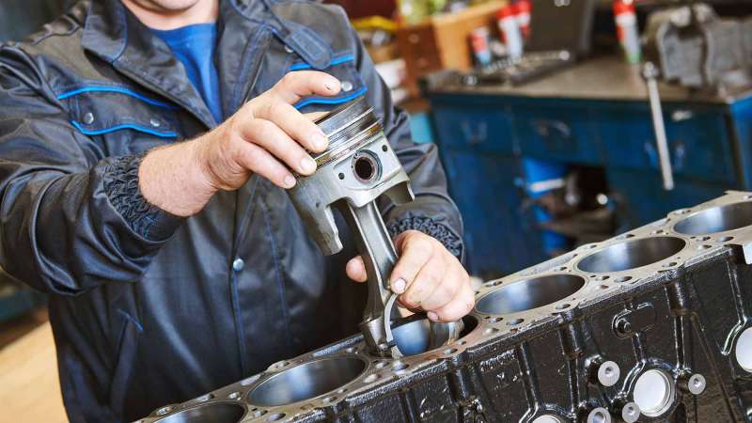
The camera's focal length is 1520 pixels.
Depth of the long metal rod seen at (374, 269) from the viewer? [m] Approximately 1.73 m
Depth of the point at (186, 338) from the viewer? [m] Approximately 2.10 m
Depth of the point at (216, 172) from the viewer? [m] Approximately 1.72 m
